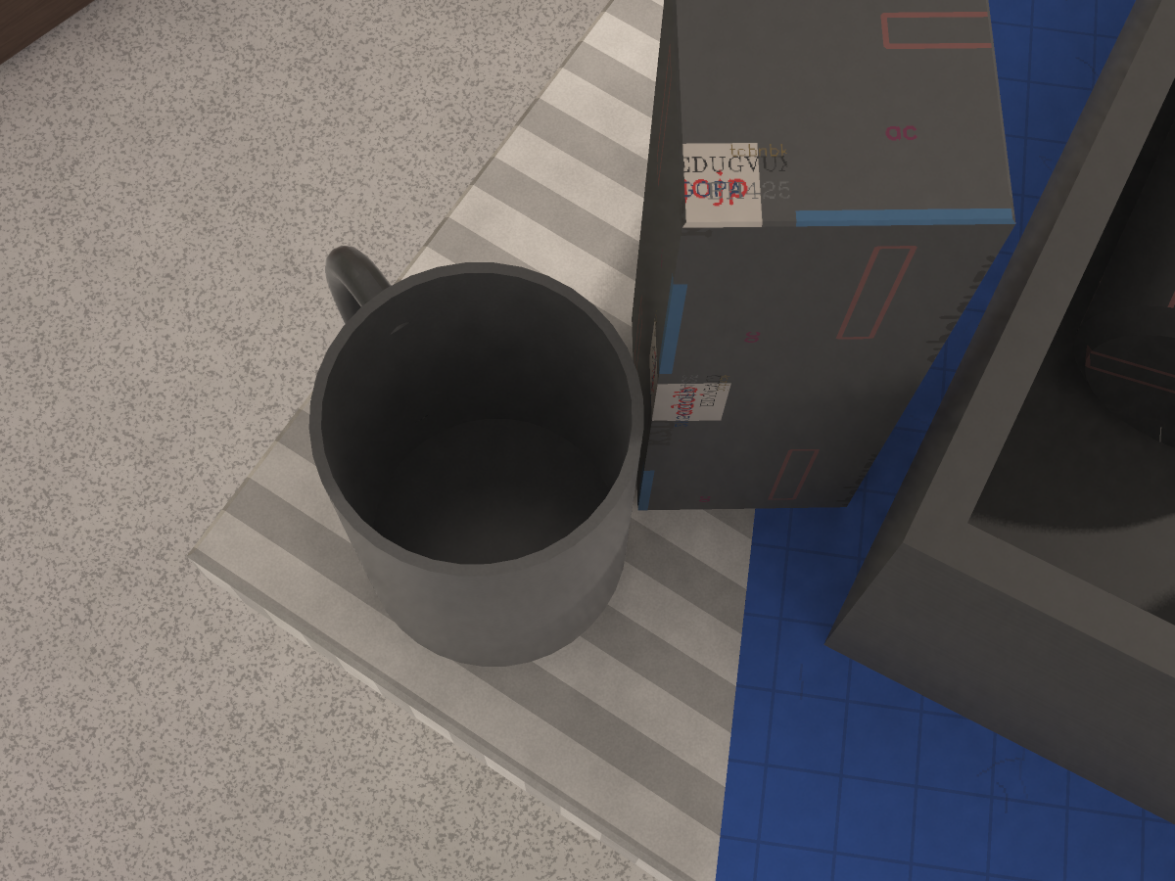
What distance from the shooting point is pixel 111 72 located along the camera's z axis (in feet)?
4.73

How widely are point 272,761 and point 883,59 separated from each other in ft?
3.36

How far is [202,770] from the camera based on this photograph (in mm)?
1236

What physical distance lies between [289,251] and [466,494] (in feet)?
3.08

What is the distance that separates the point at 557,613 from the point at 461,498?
0.244 ft

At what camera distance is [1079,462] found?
0.50 meters

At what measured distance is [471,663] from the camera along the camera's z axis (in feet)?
1.57

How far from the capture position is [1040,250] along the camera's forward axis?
1.330 feet

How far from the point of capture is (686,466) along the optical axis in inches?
17.95

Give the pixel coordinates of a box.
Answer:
[807, 237]

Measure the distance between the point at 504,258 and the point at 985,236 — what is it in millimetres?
238

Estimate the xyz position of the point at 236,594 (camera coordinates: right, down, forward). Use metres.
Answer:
(-0.114, 0.050, 0.506)

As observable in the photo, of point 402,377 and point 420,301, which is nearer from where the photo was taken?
point 420,301

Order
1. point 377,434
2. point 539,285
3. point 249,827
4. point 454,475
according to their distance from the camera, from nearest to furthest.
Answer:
point 539,285
point 377,434
point 454,475
point 249,827

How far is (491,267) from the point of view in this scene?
40.1 cm

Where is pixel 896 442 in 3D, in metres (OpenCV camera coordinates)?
(0.101, 0.001, 0.507)

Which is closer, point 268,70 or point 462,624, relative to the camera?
point 462,624

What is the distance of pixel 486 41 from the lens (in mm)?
1460
